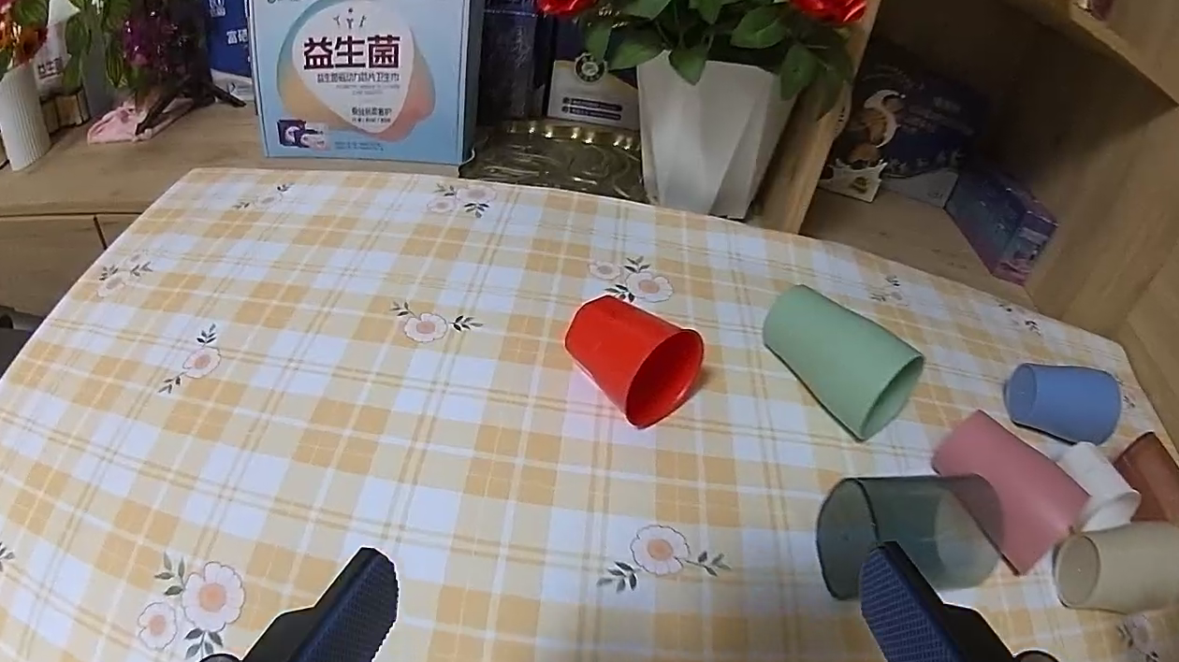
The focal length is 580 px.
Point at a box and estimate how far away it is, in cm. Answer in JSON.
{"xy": [366, 55], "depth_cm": 50.8}
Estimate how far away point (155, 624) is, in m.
0.20
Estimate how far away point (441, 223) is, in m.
0.47
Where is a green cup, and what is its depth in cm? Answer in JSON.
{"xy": [850, 359], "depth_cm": 35.2}
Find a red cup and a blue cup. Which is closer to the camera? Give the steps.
Red cup: pixel (636, 355), depth ≈ 31.8 cm
Blue cup: pixel (1068, 401), depth ≈ 38.7 cm
Comparison: 31.8 < 38.7
Closer to the camera: red cup
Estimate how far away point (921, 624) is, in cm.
8.3
